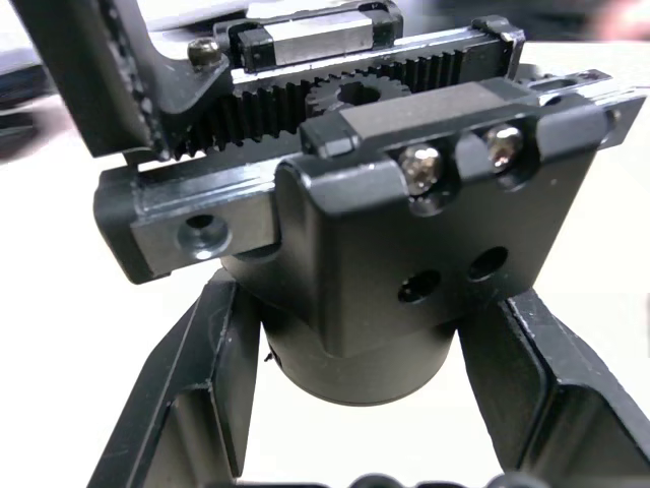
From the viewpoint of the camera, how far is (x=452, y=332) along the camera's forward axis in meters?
0.083

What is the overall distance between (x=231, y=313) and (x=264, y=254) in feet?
0.052

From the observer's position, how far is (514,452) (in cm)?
6.7

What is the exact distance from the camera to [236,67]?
0.065 m

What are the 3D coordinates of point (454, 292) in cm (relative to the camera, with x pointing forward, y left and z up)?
(6.1, -2.0, -0.8)

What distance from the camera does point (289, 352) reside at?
0.265ft

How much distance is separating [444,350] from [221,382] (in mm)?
47

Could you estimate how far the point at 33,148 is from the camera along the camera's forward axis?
39.6 cm

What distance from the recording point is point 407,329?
0.064 meters

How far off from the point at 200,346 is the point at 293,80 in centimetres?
4.5

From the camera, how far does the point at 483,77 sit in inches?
2.77

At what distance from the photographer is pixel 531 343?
6.2 centimetres

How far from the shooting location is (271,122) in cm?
6.5

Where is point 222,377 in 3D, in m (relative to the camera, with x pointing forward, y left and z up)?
(0.063, 0.016, -0.022)

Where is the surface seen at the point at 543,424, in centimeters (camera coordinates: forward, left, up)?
(6.1, -3.4, -2.9)

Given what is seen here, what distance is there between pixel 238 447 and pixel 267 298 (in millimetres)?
26

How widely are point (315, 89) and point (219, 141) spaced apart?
0.017 m
